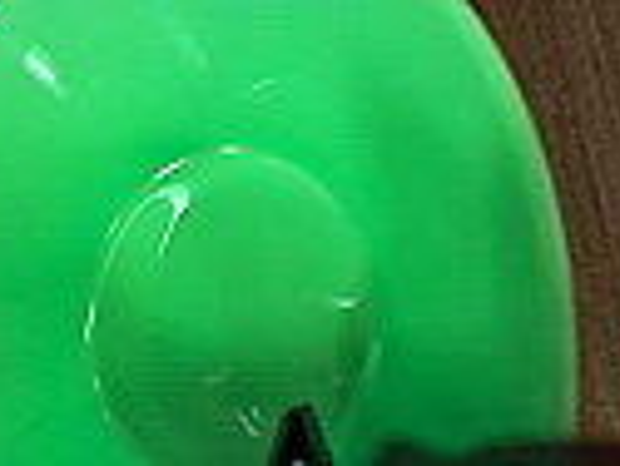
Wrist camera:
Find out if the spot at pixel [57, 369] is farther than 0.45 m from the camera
No.
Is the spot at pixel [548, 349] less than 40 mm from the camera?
No.
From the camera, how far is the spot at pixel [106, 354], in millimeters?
193
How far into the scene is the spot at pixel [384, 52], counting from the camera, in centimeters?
9.8
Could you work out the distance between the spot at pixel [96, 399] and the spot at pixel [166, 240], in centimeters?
7.7
